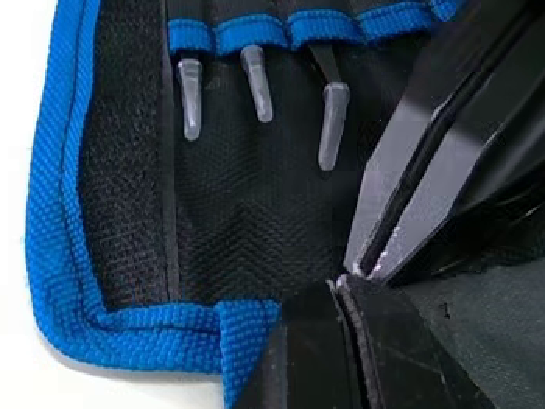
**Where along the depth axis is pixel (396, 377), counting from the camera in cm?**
6.5

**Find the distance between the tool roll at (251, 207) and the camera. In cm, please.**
11.9

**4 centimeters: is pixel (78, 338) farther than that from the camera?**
yes

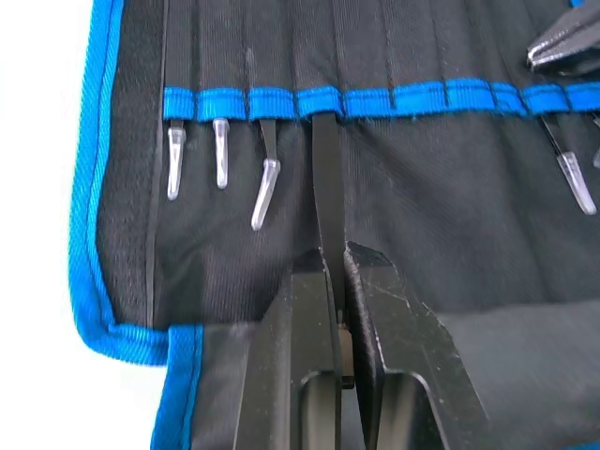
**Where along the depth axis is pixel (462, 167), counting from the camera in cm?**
12.3

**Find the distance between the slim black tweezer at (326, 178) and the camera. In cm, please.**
10.5

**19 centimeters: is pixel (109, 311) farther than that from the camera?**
no

